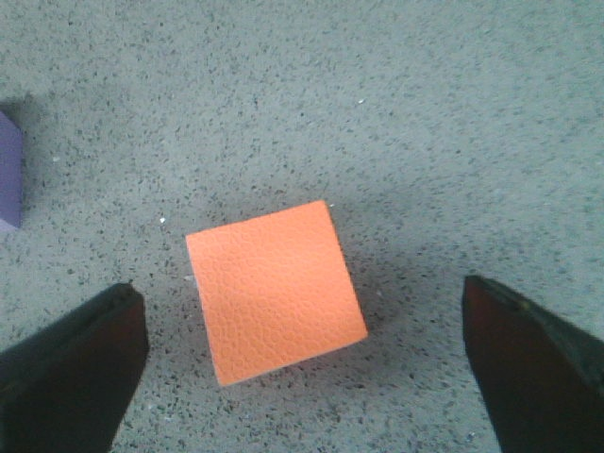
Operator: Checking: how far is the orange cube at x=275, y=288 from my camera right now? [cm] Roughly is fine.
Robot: That's 19 cm.
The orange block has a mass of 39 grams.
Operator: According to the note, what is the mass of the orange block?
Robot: 39 grams
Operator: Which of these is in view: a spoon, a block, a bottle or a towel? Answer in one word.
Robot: Block
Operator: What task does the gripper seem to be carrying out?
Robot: It seems to be lining up to pick up the orange block between its fingers.
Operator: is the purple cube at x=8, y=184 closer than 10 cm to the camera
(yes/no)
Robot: no
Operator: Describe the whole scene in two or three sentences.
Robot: An orange block sits on a speckled grey surface, between two dark, blurry gripper fingers at the lower corners of the photo. Part of a purple object shows at the left edge.
